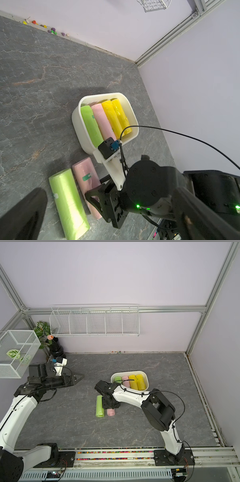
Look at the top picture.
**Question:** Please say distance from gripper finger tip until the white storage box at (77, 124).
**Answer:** 29.3 centimetres

